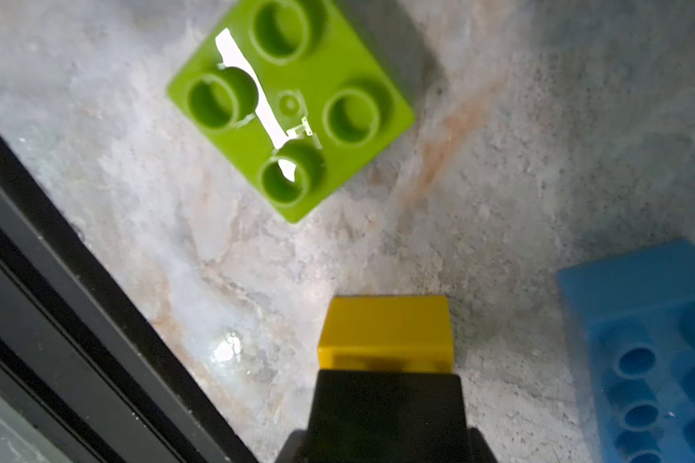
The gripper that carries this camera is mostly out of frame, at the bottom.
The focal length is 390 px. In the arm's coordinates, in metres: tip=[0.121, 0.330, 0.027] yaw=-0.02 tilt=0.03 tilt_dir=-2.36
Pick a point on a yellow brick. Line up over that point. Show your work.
Yellow brick: at (383, 331)
Spot straight below the gripper: (381, 449)
Offset right in the picture ~ 0.001 m
Offset up in the picture ~ 0.024 m
Picture right, in the arm's axes = (cos(yaw), sin(yaw)) = (cos(-0.02), sin(-0.02)) = (1.000, -0.020)
Picture up, in the arm's axes = (-sin(yaw), cos(yaw)) = (0.020, 1.000)
Move = offset right * picture right + offset up * picture up = 0.001 * (1.000, -0.020) + 0.024 * (0.020, 1.000) = (0.001, 0.024) m
New position = tip + move = (0.121, 0.330) + (0.001, 0.024) = (0.122, 0.354) m
Distance to move = sqrt(0.001**2 + 0.024**2) = 0.024 m
Lined up before the move (within 0.02 m)? 0.024 >= 0.02, so no
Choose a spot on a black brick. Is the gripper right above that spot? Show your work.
Black brick: at (386, 413)
Spot straight below the gripper: (381, 449)
Offset right in the picture ~ 0.002 m
Offset up in the picture ~ 0.022 m
Picture right, in the arm's axes = (cos(yaw), sin(yaw)) = (cos(-0.02), sin(-0.02)) = (1.000, -0.020)
Picture up, in the arm's axes = (-sin(yaw), cos(yaw)) = (0.020, 1.000)
Move = offset right * picture right + offset up * picture up = 0.002 * (1.000, -0.020) + 0.022 * (0.020, 1.000) = (0.002, 0.022) m
New position = tip + move = (0.121, 0.330) + (0.002, 0.022) = (0.123, 0.352) m
Distance to move = sqrt(0.002**2 + 0.022**2) = 0.022 m
Lined up (within 0.02 m)? 0.022 >= 0.02, so no
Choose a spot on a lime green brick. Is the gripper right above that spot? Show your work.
Lime green brick: at (290, 85)
Spot straight below the gripper: (381, 449)
Offset right in the picture ~ -0.016 m
Offset up in the picture ~ 0.078 m
Picture right, in the arm's axes = (cos(yaw), sin(yaw)) = (cos(-0.02), sin(-0.02)) = (1.000, -0.020)
Picture up, in the arm's axes = (-sin(yaw), cos(yaw)) = (0.020, 1.000)
Move = offset right * picture right + offset up * picture up = -0.016 * (1.000, -0.020) + 0.078 * (0.020, 1.000) = (-0.014, 0.078) m
New position = tip + move = (0.121, 0.330) + (-0.014, 0.078) = (0.107, 0.408) m
Distance to move = sqrt((-0.014)**2 + 0.078**2) = 0.079 m
Lined up (within 0.02 m)? 0.079 >= 0.02, so no
